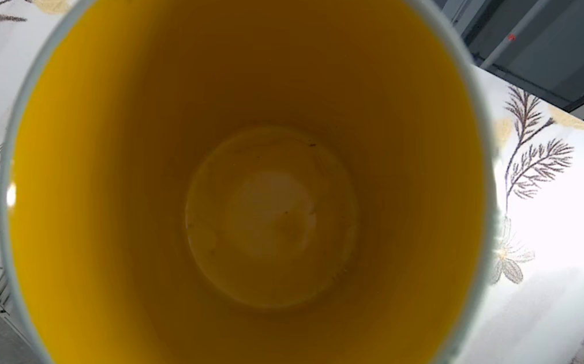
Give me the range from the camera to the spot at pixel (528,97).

33.8 in

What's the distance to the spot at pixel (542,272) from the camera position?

31.5 in

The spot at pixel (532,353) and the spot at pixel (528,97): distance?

17.4 in

